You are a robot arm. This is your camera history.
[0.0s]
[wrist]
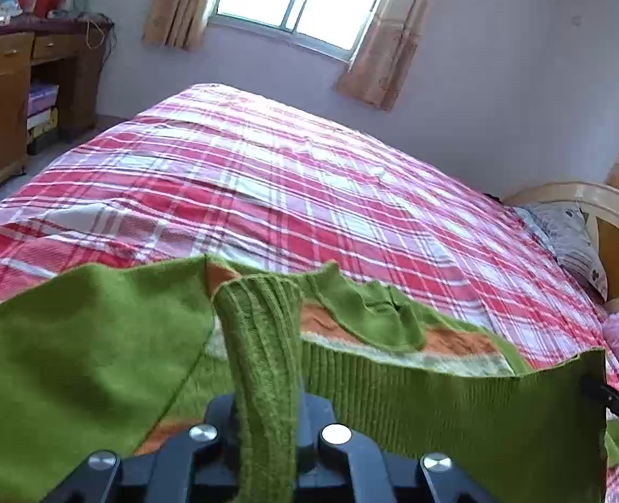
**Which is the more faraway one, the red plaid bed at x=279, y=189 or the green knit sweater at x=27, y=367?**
red plaid bed

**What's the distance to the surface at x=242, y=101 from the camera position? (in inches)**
39.2

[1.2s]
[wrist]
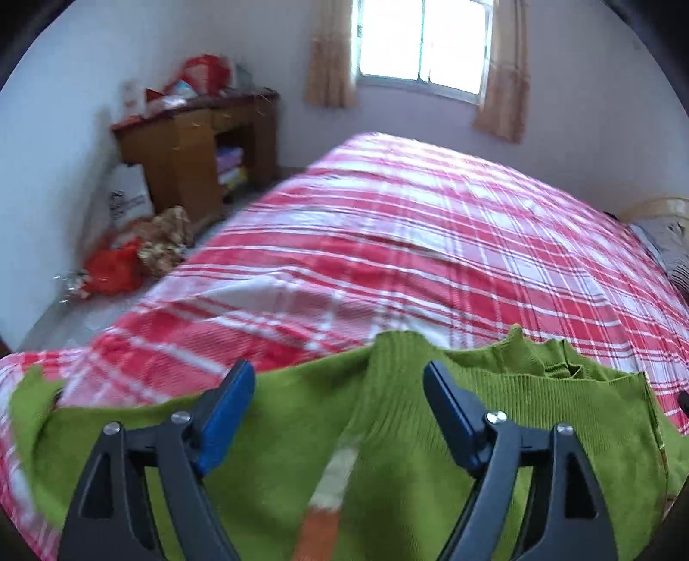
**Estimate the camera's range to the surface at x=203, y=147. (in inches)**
45.7

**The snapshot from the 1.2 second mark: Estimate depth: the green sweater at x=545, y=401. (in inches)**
6.3

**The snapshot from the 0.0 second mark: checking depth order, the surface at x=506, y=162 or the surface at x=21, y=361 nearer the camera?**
surface at x=21, y=361

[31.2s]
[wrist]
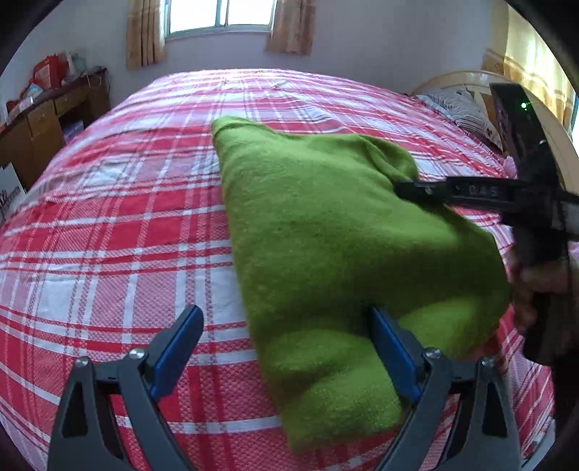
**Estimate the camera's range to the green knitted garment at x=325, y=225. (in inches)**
4.6

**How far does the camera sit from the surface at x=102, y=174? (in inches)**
7.9

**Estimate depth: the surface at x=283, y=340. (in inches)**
3.8

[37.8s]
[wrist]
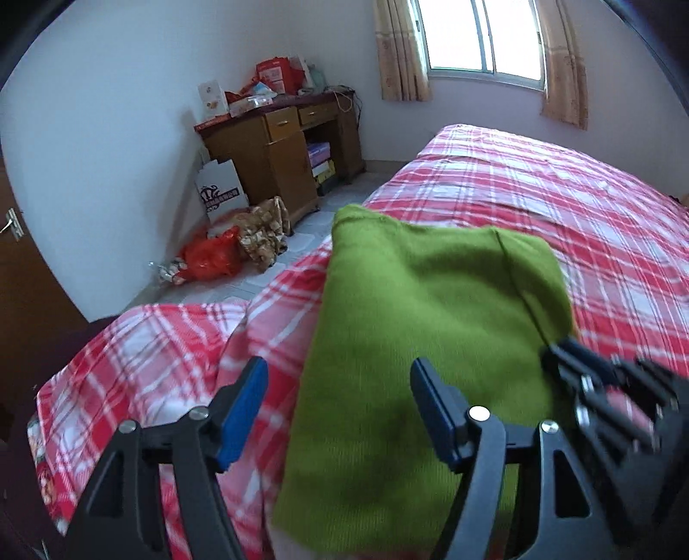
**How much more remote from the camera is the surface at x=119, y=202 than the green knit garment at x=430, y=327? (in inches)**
33.6

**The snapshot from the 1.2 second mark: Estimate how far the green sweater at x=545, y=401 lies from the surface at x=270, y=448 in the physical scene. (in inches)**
8.7

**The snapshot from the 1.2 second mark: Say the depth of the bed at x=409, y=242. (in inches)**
12.3

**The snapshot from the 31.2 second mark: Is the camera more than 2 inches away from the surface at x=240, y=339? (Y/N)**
Y

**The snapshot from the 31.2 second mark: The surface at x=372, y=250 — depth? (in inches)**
4.4

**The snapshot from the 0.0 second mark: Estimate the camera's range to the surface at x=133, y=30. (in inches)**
60.5

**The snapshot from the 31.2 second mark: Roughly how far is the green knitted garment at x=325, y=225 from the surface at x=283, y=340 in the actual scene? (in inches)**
2.5

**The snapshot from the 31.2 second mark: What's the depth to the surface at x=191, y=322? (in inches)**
3.8

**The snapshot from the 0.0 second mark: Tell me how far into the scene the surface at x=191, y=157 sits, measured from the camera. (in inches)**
17.3

